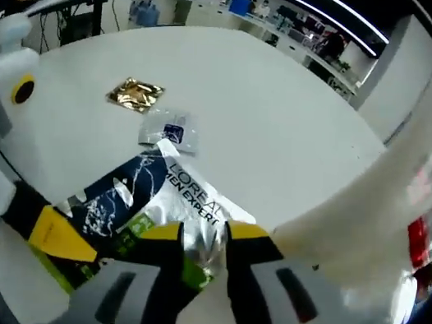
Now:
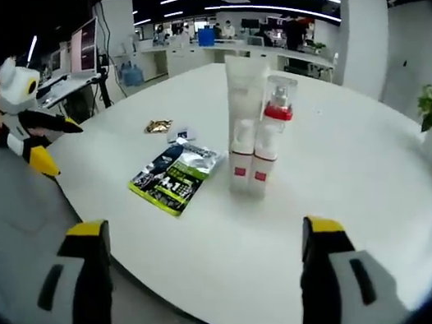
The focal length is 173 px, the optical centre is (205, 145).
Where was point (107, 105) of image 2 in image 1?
[94, 33]
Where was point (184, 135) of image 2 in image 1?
[177, 135]
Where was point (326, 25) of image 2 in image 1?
[358, 50]
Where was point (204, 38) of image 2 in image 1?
[237, 5]
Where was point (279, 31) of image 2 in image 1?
[312, 33]
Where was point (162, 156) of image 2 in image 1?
[113, 180]
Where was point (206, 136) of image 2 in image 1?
[219, 154]
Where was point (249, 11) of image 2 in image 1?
[290, 2]
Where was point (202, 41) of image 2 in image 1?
[233, 8]
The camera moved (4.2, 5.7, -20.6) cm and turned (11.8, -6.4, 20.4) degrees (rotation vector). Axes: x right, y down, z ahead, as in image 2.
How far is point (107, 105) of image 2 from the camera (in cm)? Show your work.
In image 1: (94, 33)
Lens distortion: too large to triangulate
Depth by eye: about 76.9 cm
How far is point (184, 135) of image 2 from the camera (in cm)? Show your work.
In image 1: (177, 135)
Lens distortion: small
With the camera's turn undone = (177, 135) rotated by (-11.8, 6.4, -20.4) degrees = (201, 177)
Disparity in y = 177 - 135 = 42 px
Pixels from centre = 177 - 145 = 32 px
Depth = (focal length * move down - pixels from centre * move ahead) / disparity = (173 * 5.7 - 32 * (-20.6)) / 42 = (986.1 - (-659.2)) / 42 = 1645.3 / 42 = 39.2 cm
